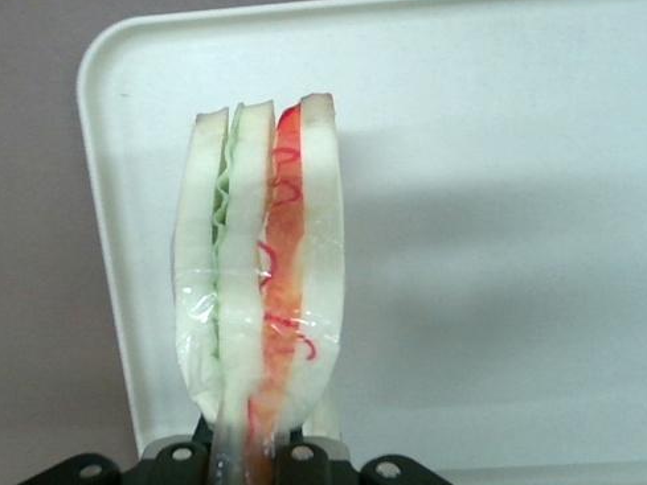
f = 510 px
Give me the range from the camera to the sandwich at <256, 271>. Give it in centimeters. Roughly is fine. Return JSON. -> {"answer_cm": 14}
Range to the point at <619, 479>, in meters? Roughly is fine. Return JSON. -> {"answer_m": 0.29}
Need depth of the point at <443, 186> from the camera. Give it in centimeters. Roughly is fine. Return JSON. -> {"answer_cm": 25}
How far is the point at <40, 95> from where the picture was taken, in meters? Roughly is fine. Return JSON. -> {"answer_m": 0.24}
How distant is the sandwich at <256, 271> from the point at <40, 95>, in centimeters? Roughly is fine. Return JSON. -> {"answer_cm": 18}
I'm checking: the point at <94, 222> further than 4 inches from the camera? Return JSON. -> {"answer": true}
